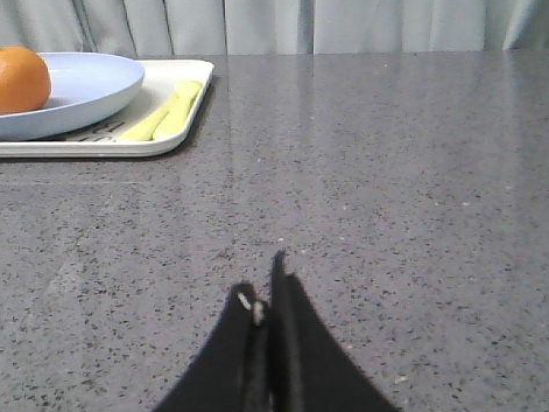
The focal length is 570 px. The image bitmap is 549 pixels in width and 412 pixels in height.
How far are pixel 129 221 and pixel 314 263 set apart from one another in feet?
0.382

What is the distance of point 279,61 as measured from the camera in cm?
69.9

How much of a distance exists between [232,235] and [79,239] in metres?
0.086

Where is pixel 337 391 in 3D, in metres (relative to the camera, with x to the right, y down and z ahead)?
(0.008, 0.024, 0.076)

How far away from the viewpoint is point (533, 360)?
23.7 cm

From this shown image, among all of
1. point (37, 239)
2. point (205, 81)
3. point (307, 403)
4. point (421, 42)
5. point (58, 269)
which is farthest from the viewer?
point (421, 42)

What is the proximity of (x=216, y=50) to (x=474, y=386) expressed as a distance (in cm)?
60.3

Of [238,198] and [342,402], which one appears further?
[238,198]

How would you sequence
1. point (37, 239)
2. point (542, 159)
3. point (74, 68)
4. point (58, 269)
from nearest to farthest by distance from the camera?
point (58, 269)
point (37, 239)
point (542, 159)
point (74, 68)

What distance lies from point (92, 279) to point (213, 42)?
0.512 meters

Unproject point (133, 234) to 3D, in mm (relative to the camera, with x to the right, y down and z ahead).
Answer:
(-81, 16, 329)

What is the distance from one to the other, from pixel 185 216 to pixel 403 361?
0.531ft

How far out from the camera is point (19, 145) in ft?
1.367

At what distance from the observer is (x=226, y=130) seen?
484 millimetres

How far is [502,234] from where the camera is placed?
0.324 meters

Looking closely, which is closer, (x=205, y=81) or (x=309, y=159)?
(x=309, y=159)

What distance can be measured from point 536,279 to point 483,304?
0.120 ft

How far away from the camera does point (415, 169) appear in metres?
0.403

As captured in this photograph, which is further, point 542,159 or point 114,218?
point 542,159

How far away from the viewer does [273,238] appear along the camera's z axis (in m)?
0.322

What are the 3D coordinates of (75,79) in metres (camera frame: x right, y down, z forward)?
(-0.214, -0.135, 0.604)

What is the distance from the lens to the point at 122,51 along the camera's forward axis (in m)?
0.745

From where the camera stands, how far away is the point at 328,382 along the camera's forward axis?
0.079 meters
